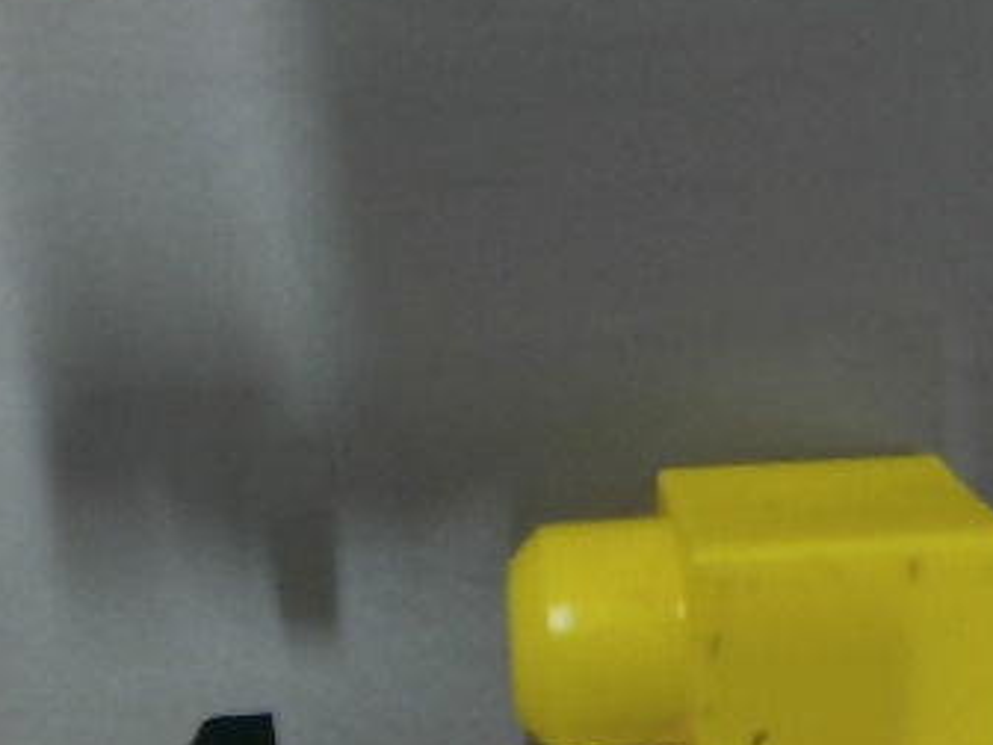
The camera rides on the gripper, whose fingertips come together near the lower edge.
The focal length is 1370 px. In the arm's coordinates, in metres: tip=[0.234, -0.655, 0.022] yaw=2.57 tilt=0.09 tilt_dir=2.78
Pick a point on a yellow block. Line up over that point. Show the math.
Yellow block: at (828, 711)
Going straight down, the gripper lands at: (705, 736)
Offset right in the image ≈ 0.013 m
Offset up in the image ≈ 0.006 m
Image right, in the arm's axes = (cos(yaw), sin(yaw)) = (cos(2.57), sin(2.57)) = (-0.841, 0.541)
Image up, in the arm's axes = (-sin(yaw), cos(yaw)) = (-0.541, -0.841)
Move = offset right · image right + offset up · image up = 0.013 · (-0.841, 0.541) + 0.006 · (-0.541, -0.841) = (-0.014, 0.002) m
Target = tip + move = (0.234, -0.655) + (-0.014, 0.002) = (0.220, -0.653) m
Distance to move = √((-0.014)² + 0.002²) = 0.014 m
Lined up before moving (within 0.02 m)? 0.014 < 0.02, so yes
